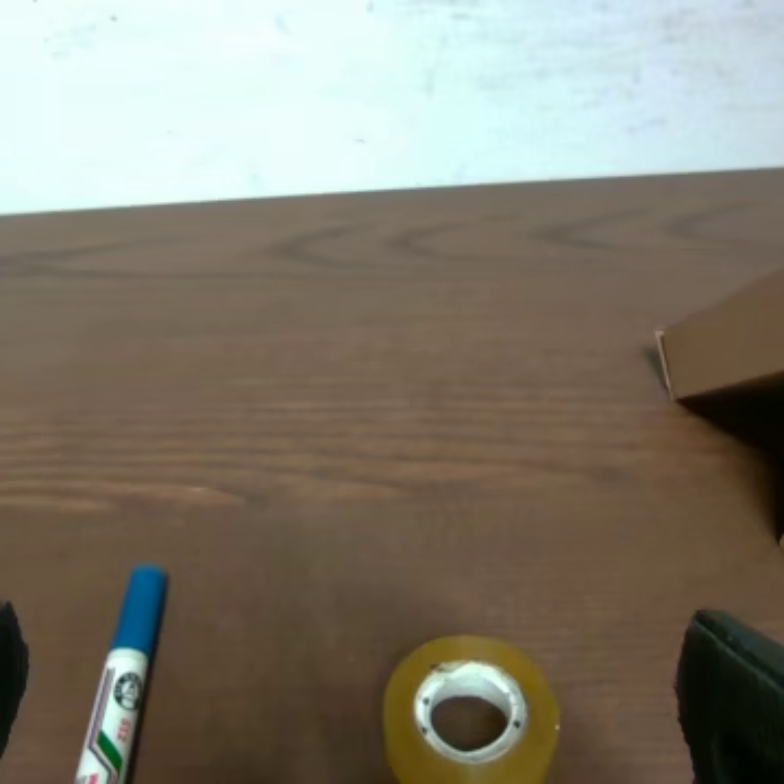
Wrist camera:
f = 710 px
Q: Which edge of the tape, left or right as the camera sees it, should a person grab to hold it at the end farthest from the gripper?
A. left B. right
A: B.
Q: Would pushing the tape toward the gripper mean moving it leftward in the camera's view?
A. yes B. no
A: A.
